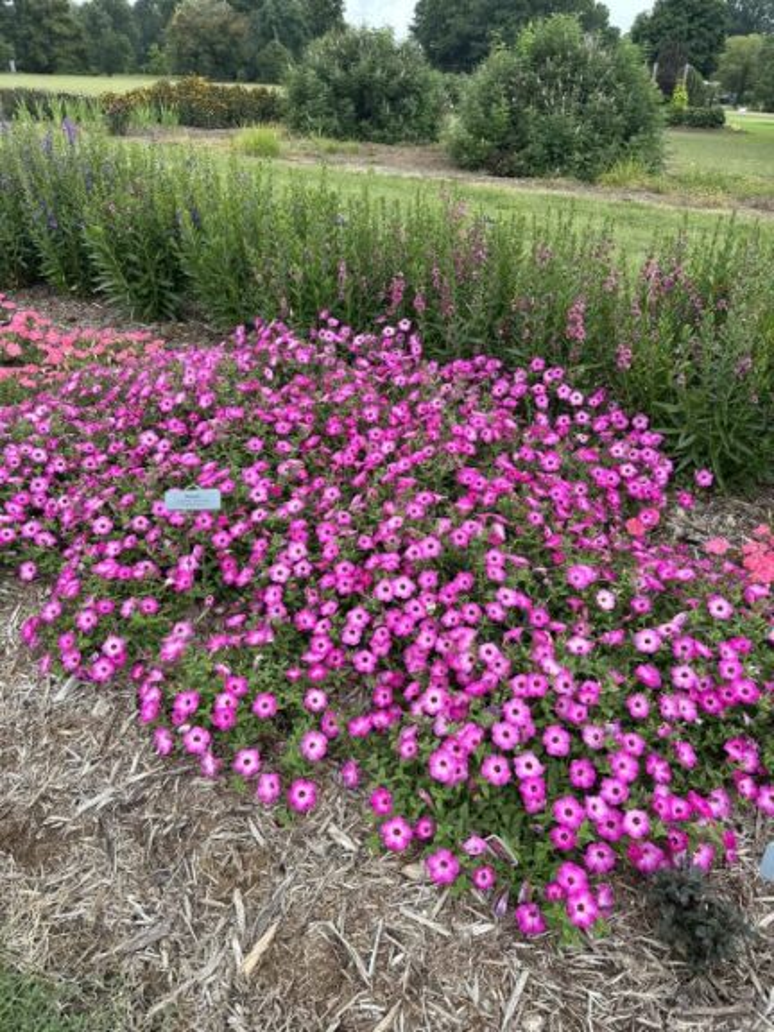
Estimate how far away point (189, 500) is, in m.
2.76
